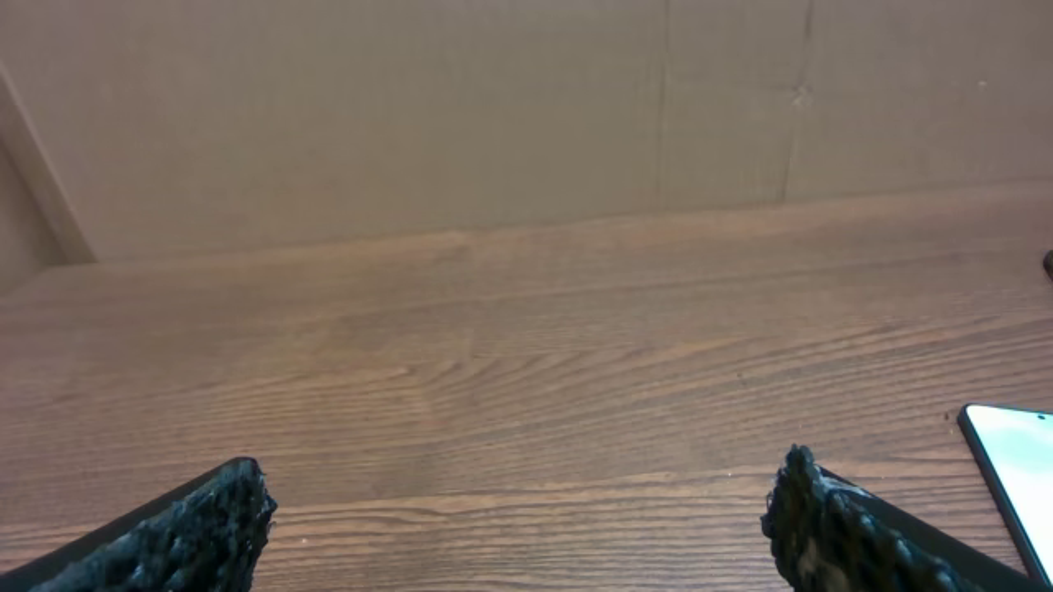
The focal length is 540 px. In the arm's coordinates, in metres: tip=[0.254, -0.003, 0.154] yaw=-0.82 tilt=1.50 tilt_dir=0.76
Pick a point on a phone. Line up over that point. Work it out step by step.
Phone: pixel (1007, 433)
Going straight down, the gripper lands: below the image
Gap right in the image ≈ 0.253 m
Gap up in the image ≈ 0.148 m
Image right, in the arm's axes = (cos(yaw), sin(yaw)) = (cos(-0.82), sin(-0.82)) = (0.682, -0.731)
Image up, in the arm's axes = (-sin(yaw), cos(yaw)) = (0.731, 0.682)
Move = gap right × image right + gap up × image up = 0.253 × (0.682, -0.731) + 0.148 × (0.731, 0.682) = (0.281, -0.084) m
Goal = tip + move = (0.254, -0.003) + (0.281, -0.084) = (0.535, -0.087) m
Length of the move = √(0.281² + (-0.084)²) = 0.293 m
Already lined up (within 0.02 m)? 0.293 ≥ 0.02, so no
